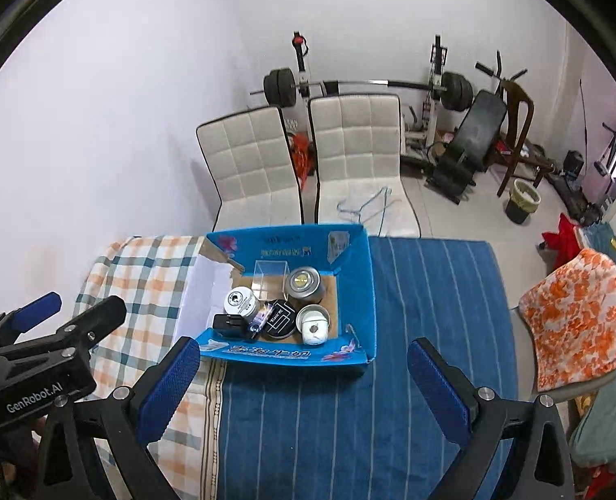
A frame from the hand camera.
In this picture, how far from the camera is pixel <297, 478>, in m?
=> 0.288 meters
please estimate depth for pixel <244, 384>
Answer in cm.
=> 40.1 centimeters
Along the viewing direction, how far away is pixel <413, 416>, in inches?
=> 13.0 inches
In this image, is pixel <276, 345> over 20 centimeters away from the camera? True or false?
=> true
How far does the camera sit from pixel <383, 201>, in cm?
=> 101.9 centimeters
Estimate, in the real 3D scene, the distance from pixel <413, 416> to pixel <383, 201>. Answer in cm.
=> 85.4 centimeters
